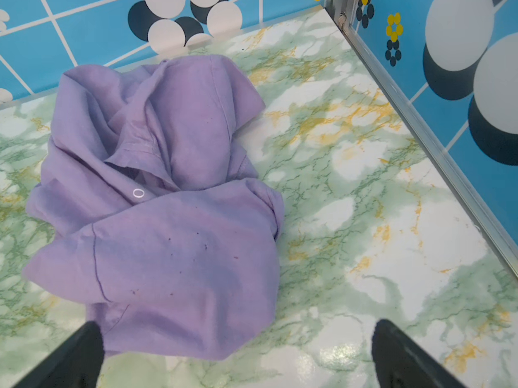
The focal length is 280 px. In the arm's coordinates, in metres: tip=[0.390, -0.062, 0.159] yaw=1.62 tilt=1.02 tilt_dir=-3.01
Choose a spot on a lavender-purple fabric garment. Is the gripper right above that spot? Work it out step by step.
Lavender-purple fabric garment: at (157, 203)
Spot straight below the gripper: (257, 346)
Error right in the picture ≈ -0.070 m
Error up in the picture ≈ 0.091 m
Picture right, in the arm's axes = (cos(yaw), sin(yaw)) = (cos(1.62), sin(1.62)) = (-0.049, 0.999)
Picture up, in the arm's axes = (-sin(yaw), cos(yaw)) = (-0.999, -0.049)
Move = error right × picture right + error up × picture up = -0.070 × (-0.049, 0.999) + 0.091 × (-0.999, -0.049) = (-0.087, -0.074) m
New position = tip + move = (0.390, -0.062) + (-0.087, -0.074) = (0.303, -0.136) m
Distance to move = √((-0.087)² + (-0.074)²) = 0.114 m
Lined up (within 0.02 m)? 0.114 ≥ 0.02, so no
